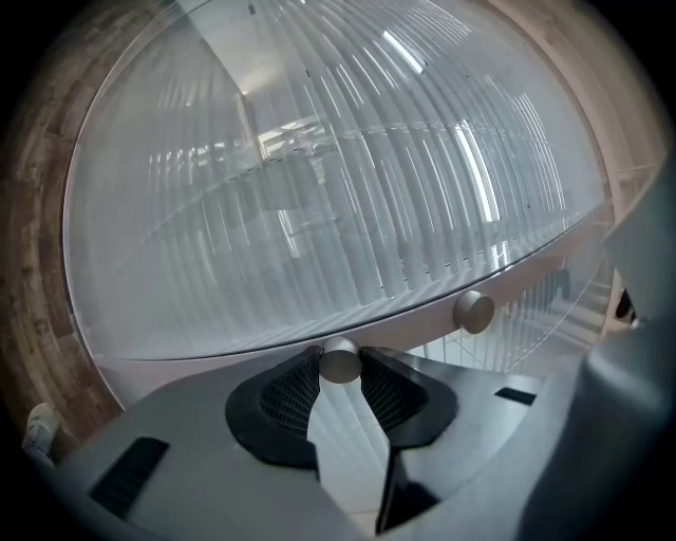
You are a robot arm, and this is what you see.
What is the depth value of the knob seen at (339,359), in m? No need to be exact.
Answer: Roughly 0.09 m from the viewpoint.
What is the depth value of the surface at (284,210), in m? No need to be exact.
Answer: Roughly 0.11 m from the viewpoint.
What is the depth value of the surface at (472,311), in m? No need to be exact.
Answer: Roughly 0.09 m from the viewpoint.
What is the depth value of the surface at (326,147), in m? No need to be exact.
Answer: Roughly 0.10 m from the viewpoint.
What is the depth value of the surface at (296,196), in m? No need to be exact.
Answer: Roughly 0.11 m from the viewpoint.
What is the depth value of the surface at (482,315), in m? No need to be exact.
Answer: Roughly 0.09 m from the viewpoint.
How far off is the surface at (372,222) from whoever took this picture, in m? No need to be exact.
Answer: Its depth is about 0.11 m.
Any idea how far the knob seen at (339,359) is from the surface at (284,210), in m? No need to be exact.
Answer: It's about 0.11 m.
